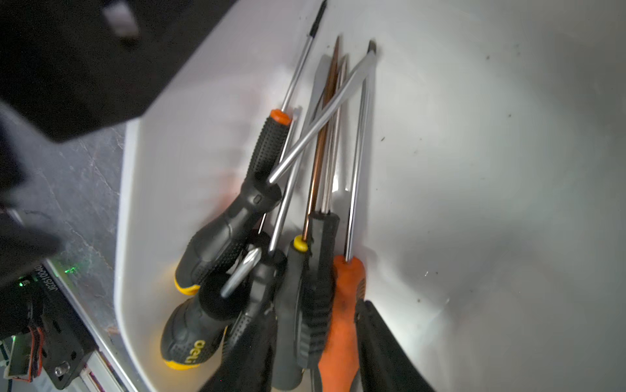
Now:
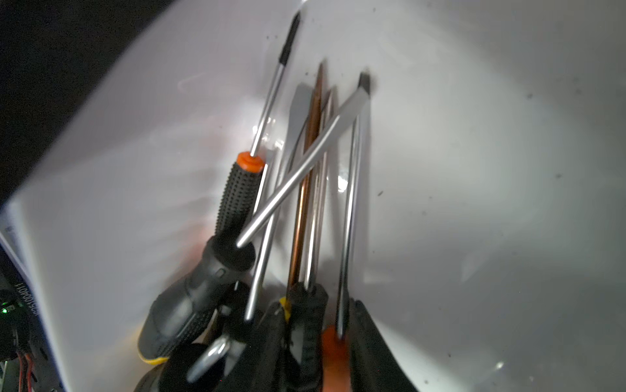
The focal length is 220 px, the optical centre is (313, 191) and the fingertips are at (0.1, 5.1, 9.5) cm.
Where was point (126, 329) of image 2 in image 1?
[166, 264]
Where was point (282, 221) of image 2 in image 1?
[302, 170]
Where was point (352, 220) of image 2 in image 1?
[359, 162]
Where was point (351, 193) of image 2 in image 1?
[359, 140]
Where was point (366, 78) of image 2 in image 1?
[374, 46]
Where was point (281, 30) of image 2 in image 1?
[311, 13]
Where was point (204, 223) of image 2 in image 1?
[235, 173]
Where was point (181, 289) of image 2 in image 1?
[220, 221]
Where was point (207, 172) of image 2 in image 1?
[243, 127]
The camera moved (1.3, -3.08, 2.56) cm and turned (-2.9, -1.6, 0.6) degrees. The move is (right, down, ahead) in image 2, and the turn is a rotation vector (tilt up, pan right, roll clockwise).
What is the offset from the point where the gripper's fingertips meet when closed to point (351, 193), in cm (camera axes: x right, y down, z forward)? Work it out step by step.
Match in image 1: (359, 140)
Lens distortion: small, but non-square pixels can throw off triangulation
Estimated depth ≈ 9.4 cm
Right of the camera = (x − centre x) × depth ÷ focal length = (351 − 313) × 9.4 ÷ 220 = 1.6 cm
Down from the camera = (y − centre y) × depth ÷ focal length = (193 − 191) × 9.4 ÷ 220 = 0.1 cm
Offset = (right, down, depth) − fingertips = (1.6, 0.1, 9.4) − (0.1, 5.1, 9.5) = (1.5, -5.0, -0.1) cm
Between the fingers? no
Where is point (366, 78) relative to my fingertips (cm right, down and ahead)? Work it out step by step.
Match in image 1: (374, 46)
Lens distortion: small, but non-square pixels can throw off triangulation
Estimated depth ≈ 8.8 cm
Right of the camera ≈ 2.1 cm
Down from the camera ≈ -4.2 cm
Offset = (right, down, depth) − fingertips = (2.1, -4.2, 8.8) − (0.1, 5.1, 9.5) = (2.0, -9.3, -0.7) cm
Between the fingers? no
